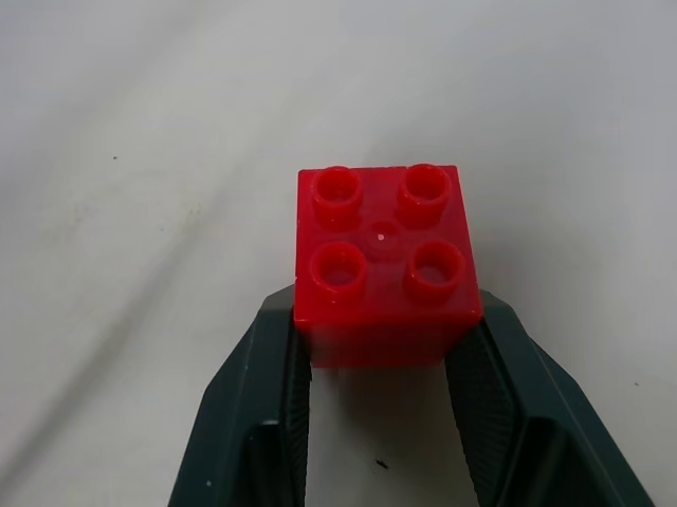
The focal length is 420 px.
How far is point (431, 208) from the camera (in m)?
0.07
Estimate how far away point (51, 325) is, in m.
0.11
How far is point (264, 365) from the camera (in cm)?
6.4
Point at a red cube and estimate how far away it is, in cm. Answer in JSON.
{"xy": [386, 296], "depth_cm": 7.0}
